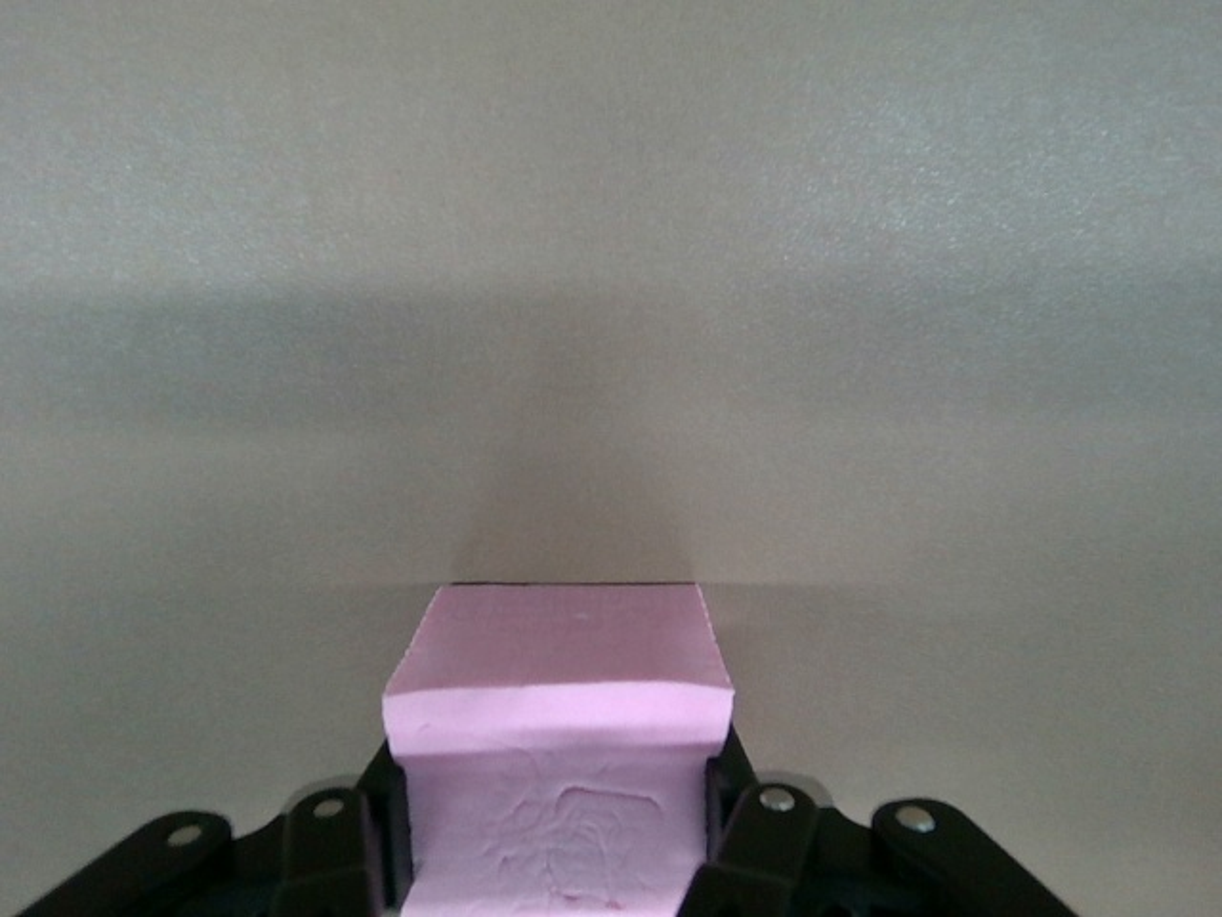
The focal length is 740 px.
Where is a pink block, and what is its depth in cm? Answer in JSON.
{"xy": [558, 715], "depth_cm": 12.6}
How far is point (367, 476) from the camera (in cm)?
17.7
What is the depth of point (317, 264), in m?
0.166
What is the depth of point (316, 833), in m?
0.107
